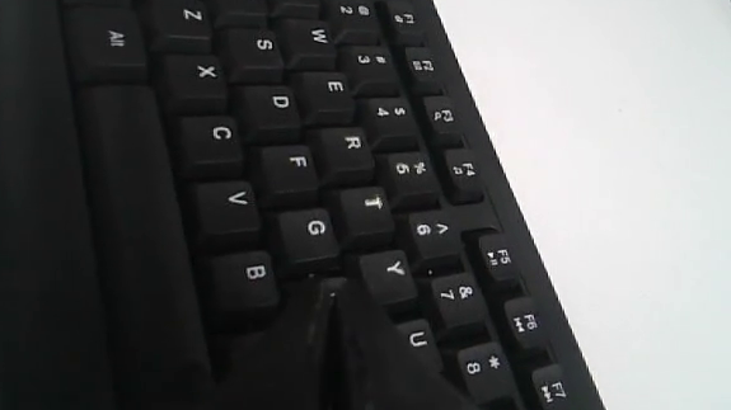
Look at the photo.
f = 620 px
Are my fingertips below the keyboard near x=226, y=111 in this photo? yes
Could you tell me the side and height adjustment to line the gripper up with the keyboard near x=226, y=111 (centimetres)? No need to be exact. left 3 cm / up 3 cm
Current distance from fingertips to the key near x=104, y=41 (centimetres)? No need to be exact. approximately 10 cm
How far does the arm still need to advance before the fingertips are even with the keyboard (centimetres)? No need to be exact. approximately 6 cm
